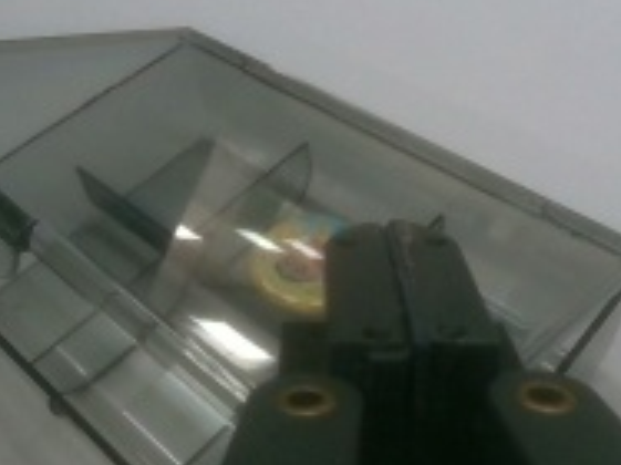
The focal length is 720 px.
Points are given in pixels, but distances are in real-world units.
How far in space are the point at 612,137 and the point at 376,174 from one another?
10.7 cm

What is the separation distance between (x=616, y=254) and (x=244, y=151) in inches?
5.70

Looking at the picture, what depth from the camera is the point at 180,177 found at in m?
0.27

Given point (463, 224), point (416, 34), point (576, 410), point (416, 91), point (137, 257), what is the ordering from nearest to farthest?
point (576, 410)
point (463, 224)
point (137, 257)
point (416, 91)
point (416, 34)

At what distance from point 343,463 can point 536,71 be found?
0.28 meters

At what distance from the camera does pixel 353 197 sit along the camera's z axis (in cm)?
25.7

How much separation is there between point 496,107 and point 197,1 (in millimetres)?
173

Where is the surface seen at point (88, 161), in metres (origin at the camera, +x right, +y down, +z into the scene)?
(-0.079, -0.025, 0.258)

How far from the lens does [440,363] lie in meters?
0.07

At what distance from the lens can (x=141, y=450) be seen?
21.2 cm

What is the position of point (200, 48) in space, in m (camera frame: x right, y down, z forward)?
(-0.041, -0.069, 0.269)

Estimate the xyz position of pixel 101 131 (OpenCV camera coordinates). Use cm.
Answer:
(-7.4, -3.6, 25.8)

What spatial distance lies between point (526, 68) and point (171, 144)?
158 mm

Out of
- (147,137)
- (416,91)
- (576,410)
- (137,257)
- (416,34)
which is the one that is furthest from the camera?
(416,34)

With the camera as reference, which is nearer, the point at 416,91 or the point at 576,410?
the point at 576,410

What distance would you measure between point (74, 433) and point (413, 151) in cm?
13.4

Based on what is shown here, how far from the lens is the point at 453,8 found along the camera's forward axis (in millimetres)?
353

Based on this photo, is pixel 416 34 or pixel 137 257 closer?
pixel 137 257

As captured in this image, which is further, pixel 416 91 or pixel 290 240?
pixel 416 91

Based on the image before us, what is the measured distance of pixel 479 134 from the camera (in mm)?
290

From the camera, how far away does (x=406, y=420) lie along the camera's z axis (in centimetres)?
7.7

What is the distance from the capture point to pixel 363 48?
1.107 ft

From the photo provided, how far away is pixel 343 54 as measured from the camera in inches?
13.24
